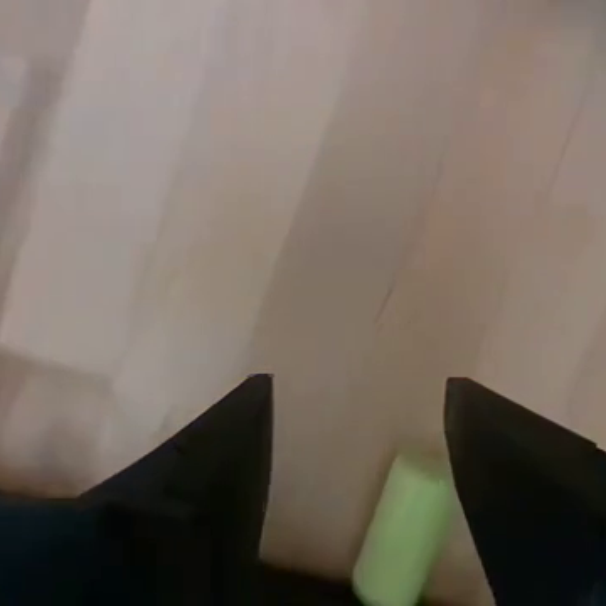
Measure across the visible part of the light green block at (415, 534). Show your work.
Physical span ≈ 3.1 cm
Opposite edges: (370, 518), (442, 544)
Span in pixels = √((442 − 370)² + (544 − 518)²) = 77 px
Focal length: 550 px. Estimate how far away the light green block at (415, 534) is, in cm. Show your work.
Distance from the camera = focal length × physical span ÷ span in pixels = 550 × 3.1 ÷ 77 = 22.1 cm
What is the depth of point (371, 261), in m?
0.22
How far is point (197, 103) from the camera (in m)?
0.20
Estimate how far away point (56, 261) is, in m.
0.21
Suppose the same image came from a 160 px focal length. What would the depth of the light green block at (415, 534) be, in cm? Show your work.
Distance from the camera = focal length × physical span ÷ span in pixels = 160 × 3.1 ÷ 77 = 6.4 cm
